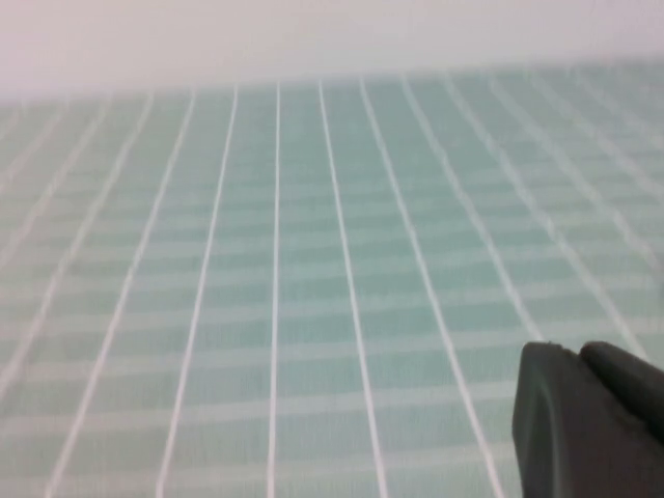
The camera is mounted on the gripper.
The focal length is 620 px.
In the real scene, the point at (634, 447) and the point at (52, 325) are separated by 36.6 cm, point to point.
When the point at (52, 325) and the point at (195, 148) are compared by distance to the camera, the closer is the point at (52, 325).
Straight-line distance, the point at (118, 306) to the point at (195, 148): 24.8 cm.
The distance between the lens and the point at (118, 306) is 39.3 cm.
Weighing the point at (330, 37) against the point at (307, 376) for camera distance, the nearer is the point at (307, 376).
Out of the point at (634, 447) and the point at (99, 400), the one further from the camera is the point at (99, 400).
